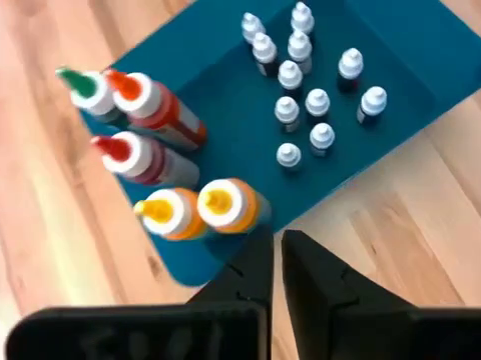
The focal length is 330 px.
Can you tell whether the small bottle located at [134, 158] is broader than 2 in?
No
Judging by the image, how wide do you think the white-capped bottle located at [371, 109] is (inches)?
0.7 in
How much distance separates the camera from the white-capped bottle located at [371, 109] (inches)?
9.5 in
